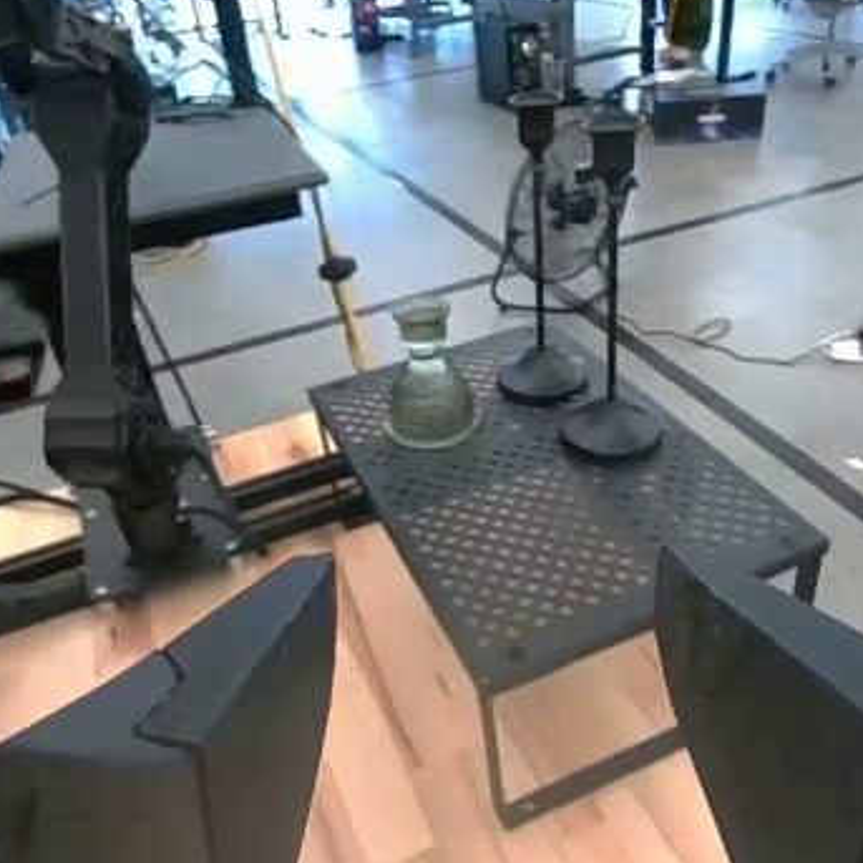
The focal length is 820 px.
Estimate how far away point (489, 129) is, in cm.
463.2
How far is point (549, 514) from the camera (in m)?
0.50
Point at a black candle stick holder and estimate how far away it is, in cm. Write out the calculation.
Position in the image: (615, 426)
Edges: (612, 109), (612, 461)
Apparent size = 461 - 109 = 352 px
True size ≈ 21.3 cm
Distance = focal length * true size / apparent size = 820 * 21.3 / 352 = 49.6 cm
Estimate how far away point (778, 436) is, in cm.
211.6
